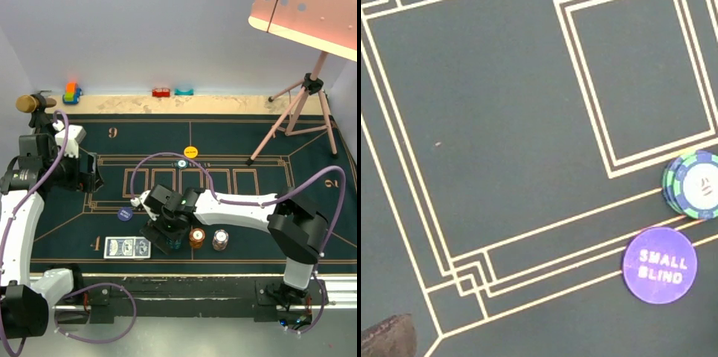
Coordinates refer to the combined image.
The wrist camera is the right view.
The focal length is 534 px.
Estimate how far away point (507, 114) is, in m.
0.30
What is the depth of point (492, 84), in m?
0.30
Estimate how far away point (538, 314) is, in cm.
31.6
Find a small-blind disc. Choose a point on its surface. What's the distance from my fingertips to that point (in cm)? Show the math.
Where the fingertips would meet: pixel (571, 326), depth ~ 14.8 cm
Small-blind disc: pixel (660, 264), depth ~ 32.7 cm
Forward = object depth - fingertip depth = 32.7 - 14.8 = 17.9 cm
Right of the fingertips ~ 4.5 cm
Down from the fingertips ~ -0.9 cm
Straight-line distance = sqrt(forward**2 + right**2 + down**2) = sqrt(17.9**2 + 4.5**2 + (-0.9)**2) = 18.5 cm
